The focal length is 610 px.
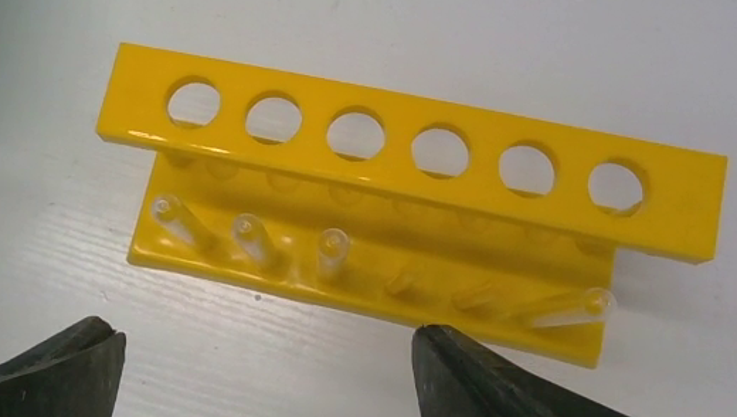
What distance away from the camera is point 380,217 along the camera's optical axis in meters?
0.303

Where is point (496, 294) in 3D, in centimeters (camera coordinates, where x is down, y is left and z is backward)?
(4.1, -5.9, -29.8)

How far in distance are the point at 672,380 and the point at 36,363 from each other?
29.7 cm

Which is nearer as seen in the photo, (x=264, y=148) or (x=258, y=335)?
(x=264, y=148)

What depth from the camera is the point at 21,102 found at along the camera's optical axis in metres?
0.317

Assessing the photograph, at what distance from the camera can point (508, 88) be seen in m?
0.340

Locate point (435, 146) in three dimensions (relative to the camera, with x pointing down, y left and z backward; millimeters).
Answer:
(-23, -24, -237)

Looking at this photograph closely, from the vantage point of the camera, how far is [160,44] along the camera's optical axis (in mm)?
332

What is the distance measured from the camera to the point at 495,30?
34.8 centimetres

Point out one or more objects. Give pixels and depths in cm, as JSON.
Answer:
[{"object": "yellow rack", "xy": [415, 168], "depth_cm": 23.0}]

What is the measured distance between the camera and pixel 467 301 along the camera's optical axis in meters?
0.293

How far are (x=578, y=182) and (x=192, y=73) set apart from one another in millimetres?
148

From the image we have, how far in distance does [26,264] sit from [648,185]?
285mm

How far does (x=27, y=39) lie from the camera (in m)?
0.327

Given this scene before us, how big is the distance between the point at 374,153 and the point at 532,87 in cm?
14.1

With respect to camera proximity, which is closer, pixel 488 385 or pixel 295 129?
pixel 488 385

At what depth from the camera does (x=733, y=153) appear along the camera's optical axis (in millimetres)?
341

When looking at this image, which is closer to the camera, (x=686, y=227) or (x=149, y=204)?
(x=686, y=227)
